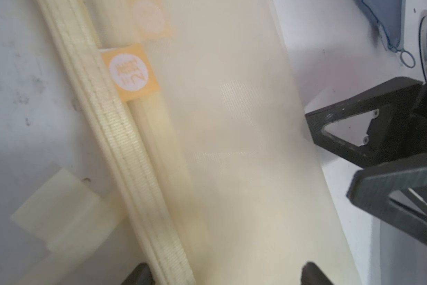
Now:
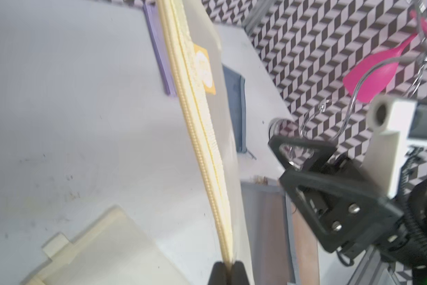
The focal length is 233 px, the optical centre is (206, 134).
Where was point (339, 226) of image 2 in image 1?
moved
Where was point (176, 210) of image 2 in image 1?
hidden
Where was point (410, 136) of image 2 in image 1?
moved
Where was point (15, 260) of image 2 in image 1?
[27, 197]
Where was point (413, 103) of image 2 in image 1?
moved
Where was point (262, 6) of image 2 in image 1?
out of view
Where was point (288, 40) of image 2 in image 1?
out of view
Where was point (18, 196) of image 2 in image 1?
[28, 20]
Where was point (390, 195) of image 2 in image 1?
moved
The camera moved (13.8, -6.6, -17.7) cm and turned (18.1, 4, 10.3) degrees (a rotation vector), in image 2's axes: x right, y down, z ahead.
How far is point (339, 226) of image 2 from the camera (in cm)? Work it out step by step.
In image 1: it moved, so can't triangulate
Estimated depth: about 19.5 cm
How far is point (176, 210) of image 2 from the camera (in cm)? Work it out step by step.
In image 1: hidden, so can't triangulate
Estimated depth: about 36.8 cm
